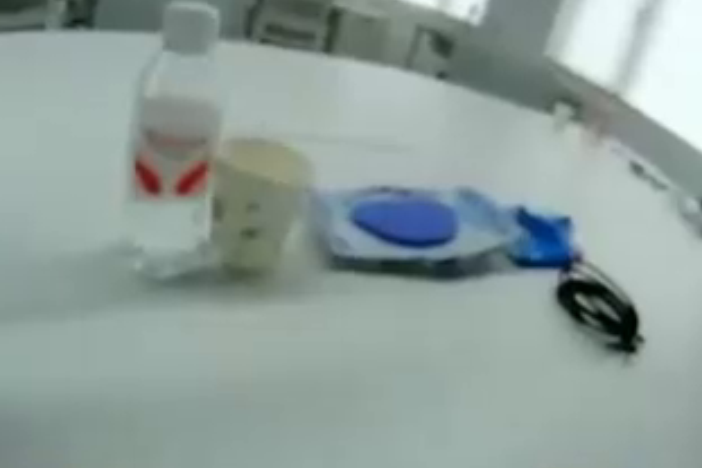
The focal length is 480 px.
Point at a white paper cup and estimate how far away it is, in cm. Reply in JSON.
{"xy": [260, 177], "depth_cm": 29.7}
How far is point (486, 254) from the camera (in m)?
0.42
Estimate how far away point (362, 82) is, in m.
0.97
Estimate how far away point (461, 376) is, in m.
0.32
